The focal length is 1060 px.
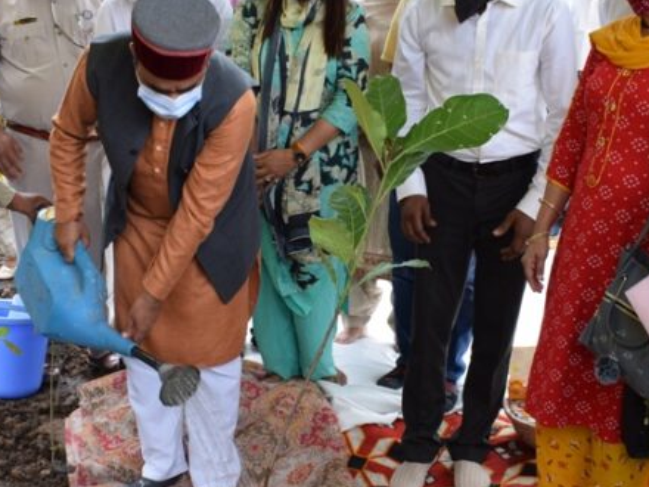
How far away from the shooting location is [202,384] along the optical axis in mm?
3046

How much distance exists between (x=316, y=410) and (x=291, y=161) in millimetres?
828

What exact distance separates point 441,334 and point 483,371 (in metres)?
0.17

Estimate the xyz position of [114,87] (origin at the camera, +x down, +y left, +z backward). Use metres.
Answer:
(-0.40, 0.54, -2.77)

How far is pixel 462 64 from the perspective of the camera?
10.3 feet

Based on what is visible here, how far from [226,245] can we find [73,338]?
0.47 metres

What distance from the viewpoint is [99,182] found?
4159 millimetres

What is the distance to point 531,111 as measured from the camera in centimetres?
309

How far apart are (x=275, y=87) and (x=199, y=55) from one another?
3.12ft

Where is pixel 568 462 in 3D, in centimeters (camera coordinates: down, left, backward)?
(57, -64, -277)

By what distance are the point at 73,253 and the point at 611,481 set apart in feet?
5.00

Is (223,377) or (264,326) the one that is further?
(264,326)

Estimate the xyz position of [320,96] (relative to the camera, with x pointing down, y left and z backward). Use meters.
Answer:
(-0.48, 0.01, -3.48)

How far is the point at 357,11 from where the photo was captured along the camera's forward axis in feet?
11.5

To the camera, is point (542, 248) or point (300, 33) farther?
point (300, 33)

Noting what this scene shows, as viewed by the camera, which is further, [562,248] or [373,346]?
[373,346]

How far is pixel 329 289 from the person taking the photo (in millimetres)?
3810

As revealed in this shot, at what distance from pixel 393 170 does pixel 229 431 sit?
1145mm

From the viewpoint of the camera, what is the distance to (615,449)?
2645 millimetres

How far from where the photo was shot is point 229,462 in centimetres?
313

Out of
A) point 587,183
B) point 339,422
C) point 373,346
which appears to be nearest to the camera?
point 587,183

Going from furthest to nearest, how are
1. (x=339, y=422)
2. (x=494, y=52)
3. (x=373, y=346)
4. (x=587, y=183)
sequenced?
(x=373, y=346)
(x=339, y=422)
(x=494, y=52)
(x=587, y=183)

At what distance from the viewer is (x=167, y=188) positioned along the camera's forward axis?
286 cm
